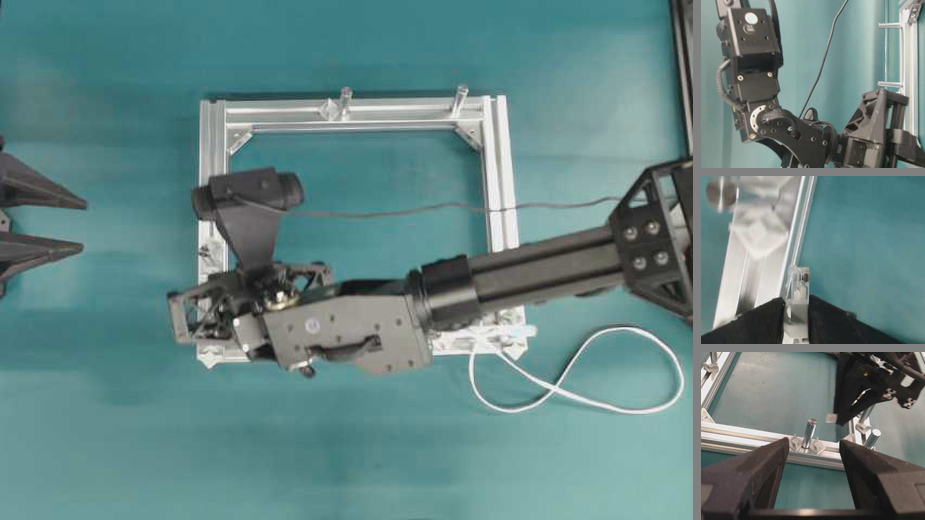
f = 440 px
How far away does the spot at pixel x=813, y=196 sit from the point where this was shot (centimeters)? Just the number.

22

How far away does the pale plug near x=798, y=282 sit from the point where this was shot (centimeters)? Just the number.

14

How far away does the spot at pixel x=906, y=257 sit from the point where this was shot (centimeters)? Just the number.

22

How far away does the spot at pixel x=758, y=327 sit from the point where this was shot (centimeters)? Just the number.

12

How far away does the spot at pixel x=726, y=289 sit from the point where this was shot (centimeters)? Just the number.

20

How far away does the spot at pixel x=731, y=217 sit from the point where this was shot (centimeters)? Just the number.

24

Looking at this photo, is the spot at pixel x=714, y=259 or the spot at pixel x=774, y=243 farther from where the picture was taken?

spot at pixel x=714, y=259

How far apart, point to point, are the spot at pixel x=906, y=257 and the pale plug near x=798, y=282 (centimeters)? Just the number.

9

